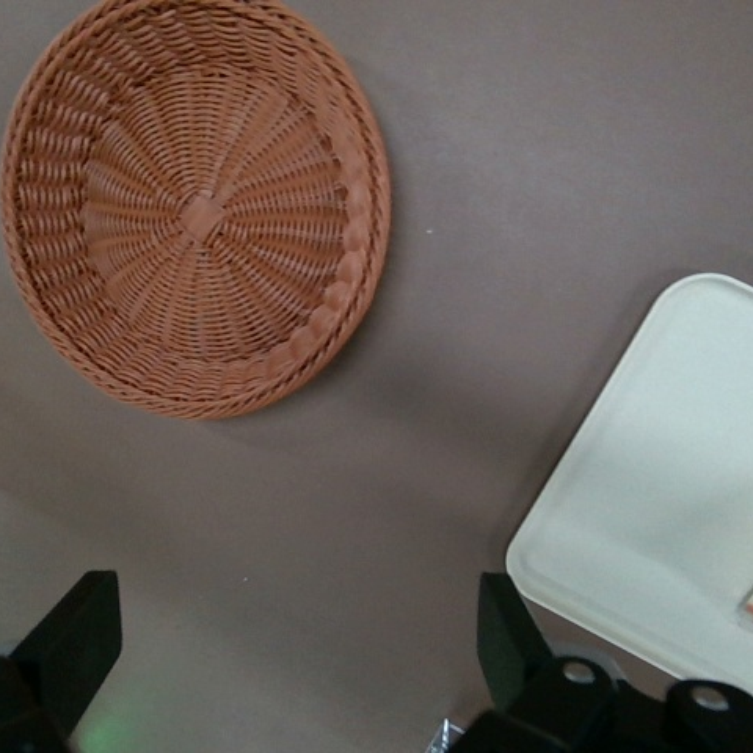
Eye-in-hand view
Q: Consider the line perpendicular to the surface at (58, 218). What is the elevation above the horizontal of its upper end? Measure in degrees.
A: 30
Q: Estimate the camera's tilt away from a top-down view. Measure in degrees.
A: 15
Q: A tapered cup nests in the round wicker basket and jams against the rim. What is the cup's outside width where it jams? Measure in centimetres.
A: 27.4
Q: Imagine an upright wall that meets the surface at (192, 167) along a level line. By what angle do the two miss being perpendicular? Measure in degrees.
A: 4
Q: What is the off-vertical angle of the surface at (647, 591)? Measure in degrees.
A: 89
